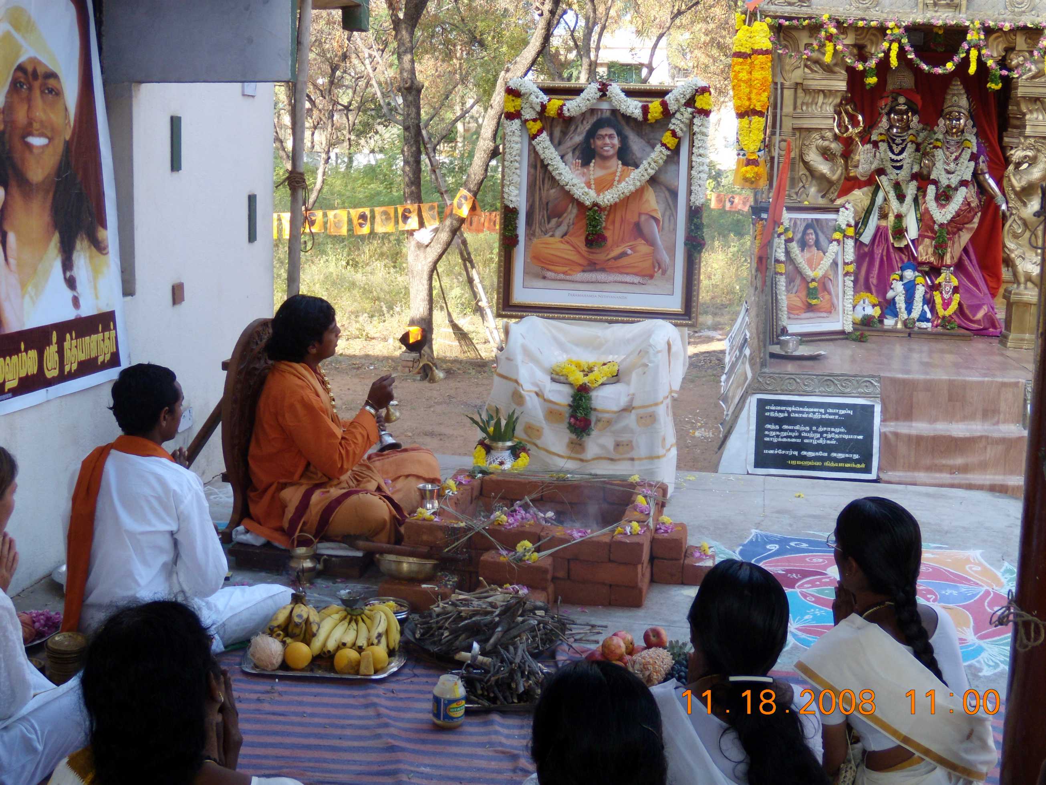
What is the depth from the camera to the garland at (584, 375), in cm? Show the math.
Opposite edges: (550, 370), (617, 374)
Actual span across the view ~ 27.8 cm
Span in pixels = sqrt((617 - 550)**2 + (374 - 370)**2) = 67 px
Focal length ~ 1270 px
Depth = focal length * actual span / span in pixels = 1270 * 27.8 / 67 = 527.0 cm
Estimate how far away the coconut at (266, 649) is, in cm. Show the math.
Opposite edges: (266, 634), (266, 670)
Actual span across the view ~ 9.6 cm
Span in pixels = 670 - 634 = 36 px
Depth = focal length * actual span / span in pixels = 1270 * 9.6 / 36 = 338.7 cm
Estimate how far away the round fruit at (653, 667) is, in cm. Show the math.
Opposite edges: (665, 649), (639, 677)
Actual span across the view ~ 10.0 cm
Span in pixels = sqrt((665 - 639)**2 + (677 - 649)**2) = 38 px
Depth = focal length * actual span / span in pixels = 1270 * 10.0 / 38 = 334.2 cm
